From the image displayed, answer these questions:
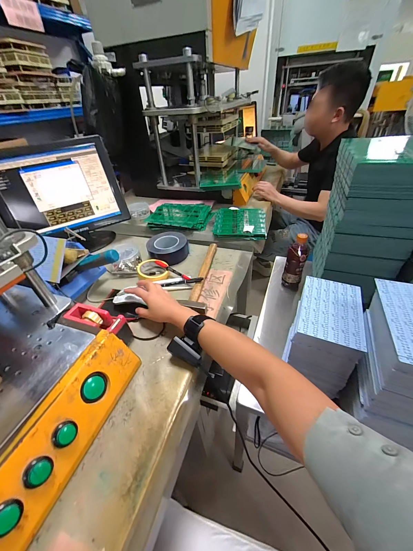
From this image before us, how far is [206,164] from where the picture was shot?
116.4cm

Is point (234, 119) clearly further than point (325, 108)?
Yes

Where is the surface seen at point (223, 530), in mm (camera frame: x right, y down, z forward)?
(34, 493, 429)

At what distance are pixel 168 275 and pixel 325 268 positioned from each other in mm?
462

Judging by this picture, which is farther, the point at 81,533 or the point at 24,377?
the point at 24,377

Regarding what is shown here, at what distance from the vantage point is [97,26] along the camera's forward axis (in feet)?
2.67

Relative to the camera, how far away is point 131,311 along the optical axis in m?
0.56

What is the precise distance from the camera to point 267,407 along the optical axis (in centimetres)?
32.1

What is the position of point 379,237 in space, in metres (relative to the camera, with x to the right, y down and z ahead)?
(0.519, -0.114, 0.666)

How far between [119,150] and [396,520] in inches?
52.76

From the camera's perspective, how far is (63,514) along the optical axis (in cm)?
29.4

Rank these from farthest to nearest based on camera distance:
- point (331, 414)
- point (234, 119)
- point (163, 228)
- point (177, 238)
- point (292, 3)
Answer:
1. point (292, 3)
2. point (234, 119)
3. point (163, 228)
4. point (177, 238)
5. point (331, 414)

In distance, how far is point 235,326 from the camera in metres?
0.74

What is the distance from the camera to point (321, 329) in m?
0.40

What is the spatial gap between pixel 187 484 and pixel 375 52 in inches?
112.23

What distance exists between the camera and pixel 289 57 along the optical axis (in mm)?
1867

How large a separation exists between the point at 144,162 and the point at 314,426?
121.9 cm

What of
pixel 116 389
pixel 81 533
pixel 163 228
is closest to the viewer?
pixel 81 533

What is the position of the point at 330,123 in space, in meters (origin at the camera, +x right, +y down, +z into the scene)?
(0.529, -0.651, 0.951)

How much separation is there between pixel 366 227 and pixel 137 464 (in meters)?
0.83

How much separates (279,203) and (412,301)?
0.80 meters

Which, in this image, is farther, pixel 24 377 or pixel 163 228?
pixel 163 228

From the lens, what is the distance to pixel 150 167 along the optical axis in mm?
1121
